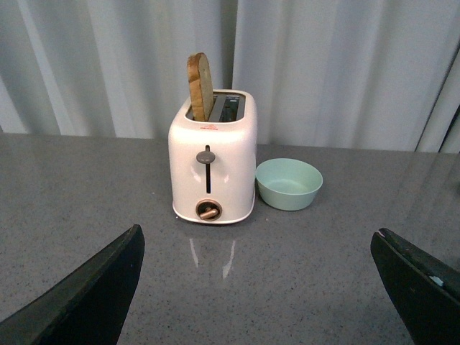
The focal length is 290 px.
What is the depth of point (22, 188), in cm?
55.0
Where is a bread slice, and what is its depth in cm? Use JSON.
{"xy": [200, 83], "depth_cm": 42.0}
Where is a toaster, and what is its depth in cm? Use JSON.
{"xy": [211, 152], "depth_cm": 36.9}
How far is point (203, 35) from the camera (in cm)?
58.7
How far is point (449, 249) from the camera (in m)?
0.427
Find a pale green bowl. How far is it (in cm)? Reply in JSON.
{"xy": [290, 183], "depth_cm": 56.9}
